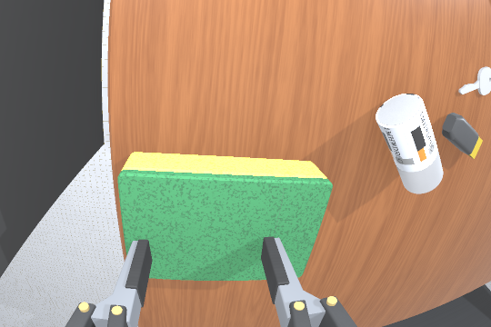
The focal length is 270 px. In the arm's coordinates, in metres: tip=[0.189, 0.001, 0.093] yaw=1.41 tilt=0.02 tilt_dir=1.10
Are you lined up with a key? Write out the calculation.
Key: pixel (480, 84)
Spot straight below the gripper: (206, 248)
Gap right in the picture ≈ 0.228 m
Gap up in the picture ≈ 0.107 m
Picture right, in the arm's axes = (cos(yaw), sin(yaw)) = (cos(1.41), sin(1.41)) = (0.160, 0.987)
Picture up, in the arm's axes = (-sin(yaw), cos(yaw)) = (-0.987, 0.160)
Move = gap right * picture right + gap up * picture up = 0.228 * (0.160, 0.987) + 0.107 * (-0.987, 0.160) = (-0.069, 0.242) m
New position = tip + move = (0.189, 0.001) + (-0.069, 0.242) = (0.120, 0.243) m
Length of the move = sqrt((-0.069)^2 + 0.242^2) = 0.252 m
Lined up (within 0.02 m)? 0.252 >= 0.02, so no
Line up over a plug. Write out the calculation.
Plug: pixel (461, 134)
Spot straight below the gripper: (206, 248)
Gap right in the picture ≈ 0.192 m
Gap up in the picture ≈ 0.065 m
Picture right, in the arm's axes = (cos(yaw), sin(yaw)) = (cos(1.41), sin(1.41)) = (0.160, 0.987)
Picture up, in the arm's axes = (-sin(yaw), cos(yaw)) = (-0.987, 0.160)
Move = gap right * picture right + gap up * picture up = 0.192 * (0.160, 0.987) + 0.065 * (-0.987, 0.160) = (-0.033, 0.200) m
New position = tip + move = (0.189, 0.001) + (-0.033, 0.200) = (0.156, 0.201) m
Length of the move = sqrt((-0.033)^2 + 0.200^2) = 0.203 m
Lined up to begin with (within 0.02 m)? 0.203 >= 0.02, so no
